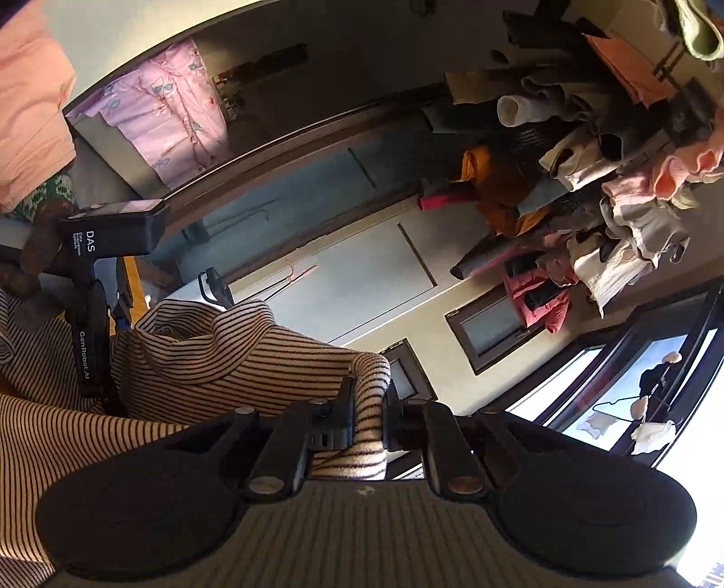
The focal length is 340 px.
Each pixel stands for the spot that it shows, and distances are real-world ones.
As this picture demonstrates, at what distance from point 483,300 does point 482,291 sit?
0.055m

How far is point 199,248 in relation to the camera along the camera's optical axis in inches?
73.00

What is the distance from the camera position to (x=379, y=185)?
2.177 metres

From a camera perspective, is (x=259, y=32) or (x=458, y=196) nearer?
(x=458, y=196)

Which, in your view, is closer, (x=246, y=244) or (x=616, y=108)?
(x=616, y=108)

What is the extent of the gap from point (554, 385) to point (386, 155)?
184.7cm

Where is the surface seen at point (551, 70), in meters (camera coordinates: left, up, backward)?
(-0.538, 0.693, -0.693)

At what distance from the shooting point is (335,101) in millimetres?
3176

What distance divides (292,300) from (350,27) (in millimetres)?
3234

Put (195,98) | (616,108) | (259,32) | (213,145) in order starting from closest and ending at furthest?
1. (616,108)
2. (195,98)
3. (213,145)
4. (259,32)

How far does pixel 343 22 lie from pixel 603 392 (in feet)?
13.523

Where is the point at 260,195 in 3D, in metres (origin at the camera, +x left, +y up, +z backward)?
(0.651, 0.690, -1.931)

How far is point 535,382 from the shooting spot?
1.981 metres

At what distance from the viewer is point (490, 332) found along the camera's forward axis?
83.58 inches

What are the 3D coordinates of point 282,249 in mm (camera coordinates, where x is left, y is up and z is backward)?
(534, 369, -2084)

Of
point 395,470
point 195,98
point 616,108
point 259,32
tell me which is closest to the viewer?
point 616,108

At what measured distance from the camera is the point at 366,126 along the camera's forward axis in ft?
4.346

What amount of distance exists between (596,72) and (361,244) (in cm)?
170.2

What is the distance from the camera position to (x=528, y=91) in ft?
2.534

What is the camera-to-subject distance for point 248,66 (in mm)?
2954

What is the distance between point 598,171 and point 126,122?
1853 millimetres

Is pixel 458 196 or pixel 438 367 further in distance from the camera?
pixel 438 367

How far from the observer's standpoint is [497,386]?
2043mm
